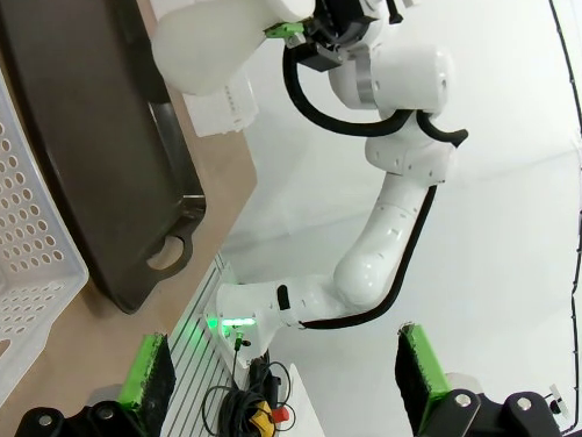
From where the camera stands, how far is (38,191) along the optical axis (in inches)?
9.23

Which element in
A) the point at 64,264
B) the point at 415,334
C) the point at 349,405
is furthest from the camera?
the point at 349,405

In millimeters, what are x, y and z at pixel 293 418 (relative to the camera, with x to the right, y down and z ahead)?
(12, 614, 1192)

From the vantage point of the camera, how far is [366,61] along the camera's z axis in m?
0.523

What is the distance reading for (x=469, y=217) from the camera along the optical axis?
66.88 inches

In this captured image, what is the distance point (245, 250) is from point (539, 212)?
1.343 m

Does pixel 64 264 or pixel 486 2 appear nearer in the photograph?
pixel 64 264

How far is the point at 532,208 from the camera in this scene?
1.648m

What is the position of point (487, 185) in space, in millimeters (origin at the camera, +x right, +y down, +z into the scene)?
(827, -136, 1636)

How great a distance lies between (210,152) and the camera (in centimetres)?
76.3

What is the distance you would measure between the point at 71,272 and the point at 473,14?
1.620 metres

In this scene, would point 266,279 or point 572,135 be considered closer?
point 572,135

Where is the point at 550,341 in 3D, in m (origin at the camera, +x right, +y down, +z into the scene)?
(1.422, 0.669, 1.929)

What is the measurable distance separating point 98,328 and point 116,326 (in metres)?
0.029

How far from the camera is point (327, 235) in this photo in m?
1.819

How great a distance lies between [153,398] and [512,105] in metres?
1.743

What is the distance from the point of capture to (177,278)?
1.772ft

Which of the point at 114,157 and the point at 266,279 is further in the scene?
the point at 266,279

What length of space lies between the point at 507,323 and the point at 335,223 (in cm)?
105.2

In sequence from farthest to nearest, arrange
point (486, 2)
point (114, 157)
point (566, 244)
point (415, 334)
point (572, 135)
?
point (566, 244)
point (572, 135)
point (486, 2)
point (114, 157)
point (415, 334)

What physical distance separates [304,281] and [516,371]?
5.880 ft

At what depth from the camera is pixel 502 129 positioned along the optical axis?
5.040 feet

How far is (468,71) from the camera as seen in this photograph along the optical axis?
4.814 feet
